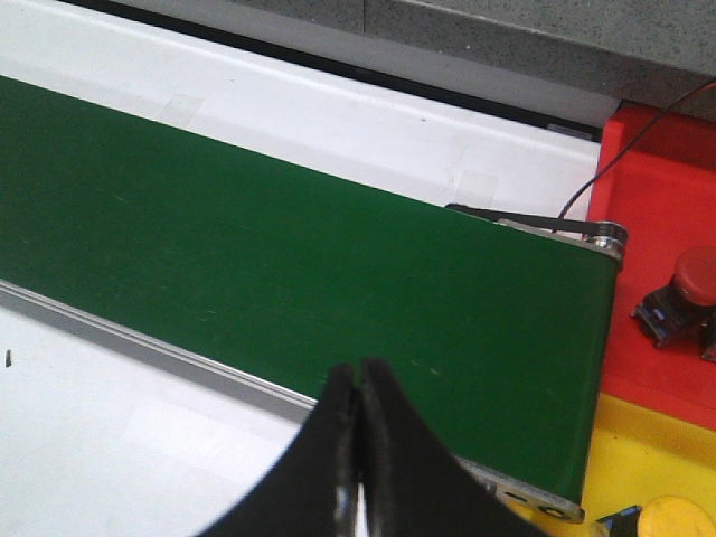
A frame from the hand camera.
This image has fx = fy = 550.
Q: Camera distance of the point at (237, 290)?
A: About 0.333 m from the camera.
Q: 0.03 m: is the point at (440, 446) farther than that from the camera?
A: yes
Q: Give an estimate of the distance between the point at (440, 446) and the point at (237, 290).
A: Just about 0.265 m.
Q: Of the two, the point at (713, 329) and the point at (414, 417), which one is farther back?
A: The point at (713, 329) is the farther one.
Q: Tell me how far into the scene the point at (643, 499) sits, measured from the camera.
A: I'd say 0.332 m.
